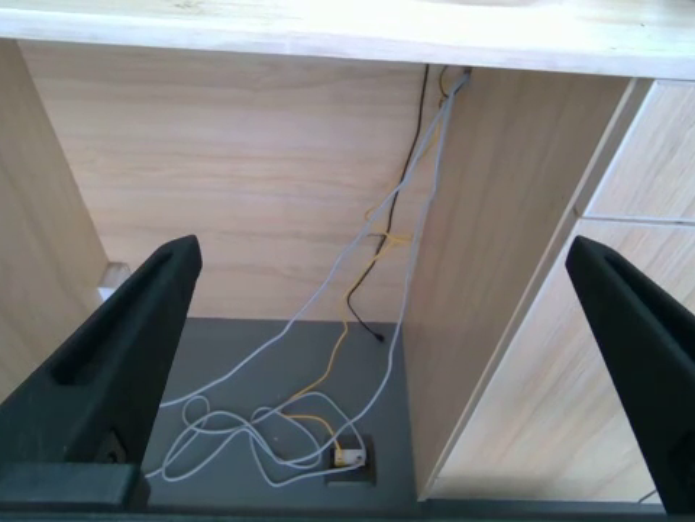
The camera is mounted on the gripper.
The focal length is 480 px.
What distance separates the surface at x=207, y=469 from the camera? Roughly is fine. Tell me briefly. -> Close to 1074 millimetres.
depth from camera for the surface at x=377, y=299
Roughly is fine. Tell me briefly. -> Roughly 1254 millimetres from the viewpoint.
how far the surface at x=207, y=469 from the surface at x=410, y=413
Roughly is fine. Tell me briefly. -> It's about 474 millimetres.
depth of the surface at x=323, y=466
Roughly is fine. Tell me briefly. -> 1082 millimetres.
From the camera's point of view, which is nearer: the surface at x=511, y=81 or the surface at x=349, y=257? Tell me briefly. -> That would be the surface at x=511, y=81.
Distance of the surface at x=618, y=502 from the lens? Roughly is fine. Tell me briefly. -> It's about 927 millimetres away.
Please report the distance between the lens and the surface at x=410, y=413. Roughly is fine. Tell me briefly. -> Looks like 1136 millimetres.
